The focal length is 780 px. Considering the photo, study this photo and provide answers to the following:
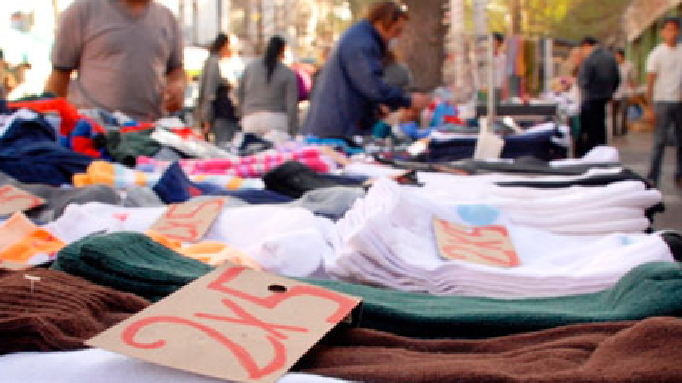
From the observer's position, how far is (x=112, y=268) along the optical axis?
114cm

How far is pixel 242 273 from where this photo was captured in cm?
110

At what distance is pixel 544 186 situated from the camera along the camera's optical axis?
2120 mm

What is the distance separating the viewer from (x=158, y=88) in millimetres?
4060

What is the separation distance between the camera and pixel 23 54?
47.0 feet

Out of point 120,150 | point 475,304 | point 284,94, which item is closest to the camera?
point 475,304

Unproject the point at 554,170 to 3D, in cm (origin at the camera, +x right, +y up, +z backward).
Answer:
(66, 6, -240)

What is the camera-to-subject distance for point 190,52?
83.8 feet

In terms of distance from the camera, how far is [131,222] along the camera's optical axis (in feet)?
5.96

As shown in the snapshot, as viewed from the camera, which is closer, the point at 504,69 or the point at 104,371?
the point at 104,371

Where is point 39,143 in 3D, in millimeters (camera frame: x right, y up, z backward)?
(-1063, 170, -2717)

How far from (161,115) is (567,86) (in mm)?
12334

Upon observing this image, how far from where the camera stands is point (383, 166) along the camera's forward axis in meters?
2.81

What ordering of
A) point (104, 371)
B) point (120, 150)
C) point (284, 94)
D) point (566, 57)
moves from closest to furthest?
point (104, 371)
point (120, 150)
point (284, 94)
point (566, 57)

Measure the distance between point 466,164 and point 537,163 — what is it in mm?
256

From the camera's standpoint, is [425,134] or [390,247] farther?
[425,134]

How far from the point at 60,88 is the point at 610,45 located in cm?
3390

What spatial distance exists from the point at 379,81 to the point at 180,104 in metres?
1.16

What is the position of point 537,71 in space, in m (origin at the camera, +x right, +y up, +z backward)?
(3.01, 1.85, -11.91)

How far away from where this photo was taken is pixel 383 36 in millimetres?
4735

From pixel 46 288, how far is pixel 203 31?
36.7 metres

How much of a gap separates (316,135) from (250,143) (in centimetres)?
73

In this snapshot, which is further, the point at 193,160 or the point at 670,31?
the point at 670,31
